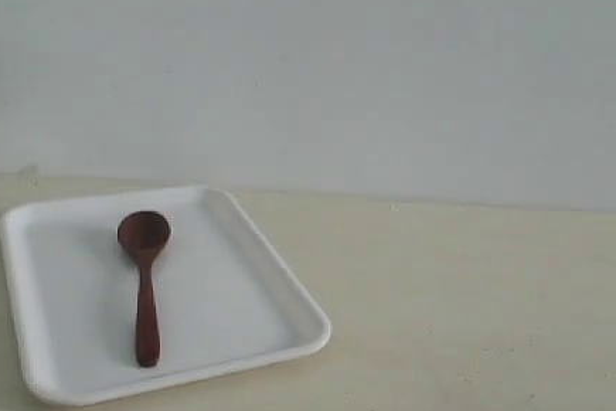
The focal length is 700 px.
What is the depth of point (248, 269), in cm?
55.3
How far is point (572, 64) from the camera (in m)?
0.61
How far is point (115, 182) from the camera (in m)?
0.67
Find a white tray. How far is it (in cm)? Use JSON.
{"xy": [234, 309], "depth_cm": 50.5}
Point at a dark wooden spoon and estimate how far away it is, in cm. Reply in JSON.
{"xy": [143, 233], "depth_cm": 56.4}
